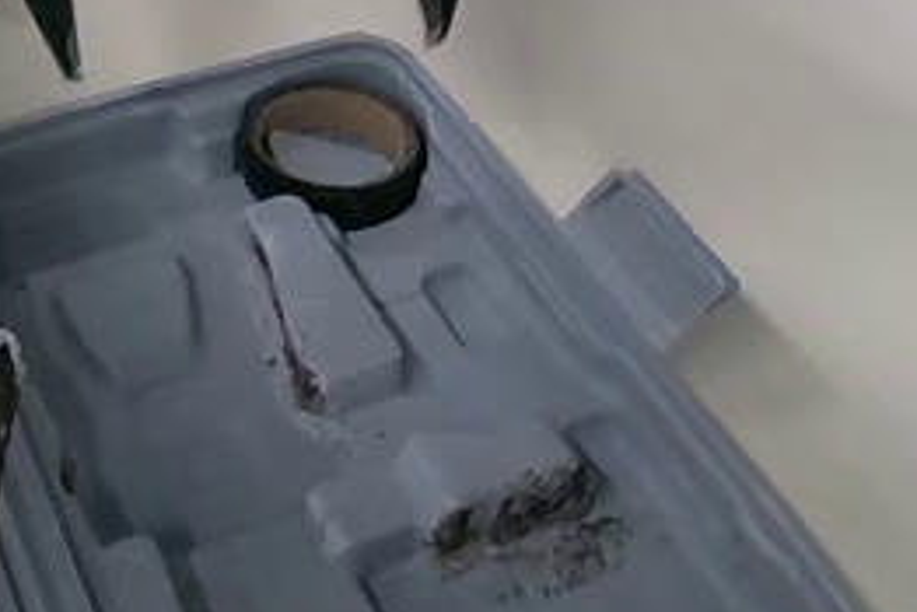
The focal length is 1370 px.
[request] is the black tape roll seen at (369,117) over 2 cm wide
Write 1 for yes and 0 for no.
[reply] 1
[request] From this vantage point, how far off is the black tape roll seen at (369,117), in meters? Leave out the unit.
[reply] 0.314
